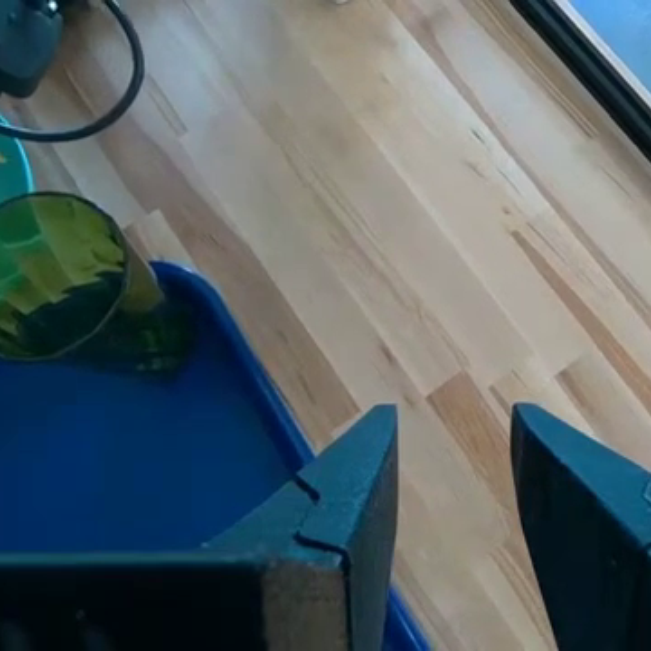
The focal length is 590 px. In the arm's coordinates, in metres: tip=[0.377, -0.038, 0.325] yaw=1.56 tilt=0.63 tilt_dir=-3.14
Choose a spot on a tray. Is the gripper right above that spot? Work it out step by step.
Tray: at (6, 458)
Spot straight below the gripper: (422, 476)
Error right in the picture ≈ -0.303 m
Error up in the picture ≈ 0.011 m
Picture right, in the arm's axes = (cos(yaw), sin(yaw)) = (cos(1.56), sin(1.56)) = (0.011, 1.000)
Picture up, in the arm's axes = (-sin(yaw), cos(yaw)) = (-1.000, 0.011)
Move = error right × picture right + error up × picture up = -0.303 × (0.011, 1.000) + 0.011 × (-1.000, 0.011) = (-0.014, -0.303) m
Target = tip + move = (0.377, -0.038) + (-0.014, -0.303) = (0.363, -0.341) m
Length of the move = √((-0.014)² + (-0.303)²) = 0.303 m
Lined up (within 0.02 m)? 0.303 ≥ 0.02, so no
